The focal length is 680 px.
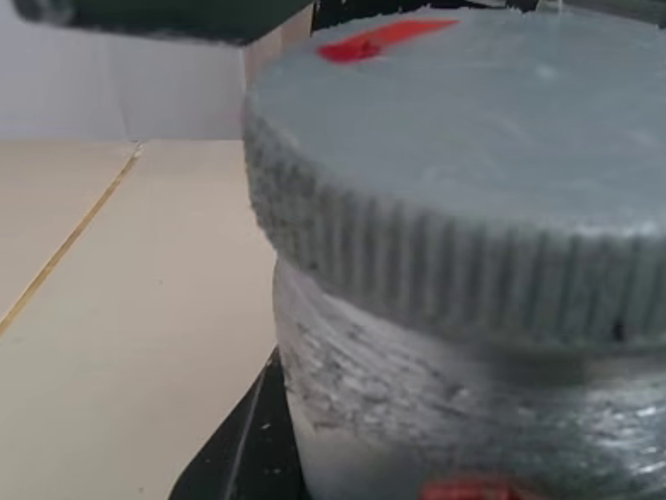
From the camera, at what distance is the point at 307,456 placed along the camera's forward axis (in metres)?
0.06

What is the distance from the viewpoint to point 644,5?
8.6 centimetres

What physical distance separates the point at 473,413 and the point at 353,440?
0.01 metres

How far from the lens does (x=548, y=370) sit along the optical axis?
50 millimetres

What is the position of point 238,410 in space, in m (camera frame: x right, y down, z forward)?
(-0.010, 0.018, 0.074)

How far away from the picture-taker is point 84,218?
50.1 cm

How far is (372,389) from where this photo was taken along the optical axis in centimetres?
5.4

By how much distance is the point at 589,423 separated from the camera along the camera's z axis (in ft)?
0.16

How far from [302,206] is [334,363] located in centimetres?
1.3

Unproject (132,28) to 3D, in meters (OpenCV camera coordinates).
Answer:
(-0.017, -0.019, 0.063)

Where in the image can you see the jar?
[521, 454]

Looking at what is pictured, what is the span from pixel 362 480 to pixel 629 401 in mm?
23

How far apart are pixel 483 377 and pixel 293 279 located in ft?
0.06

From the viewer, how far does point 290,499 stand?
6.1 centimetres

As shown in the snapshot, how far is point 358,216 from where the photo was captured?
5.3 centimetres
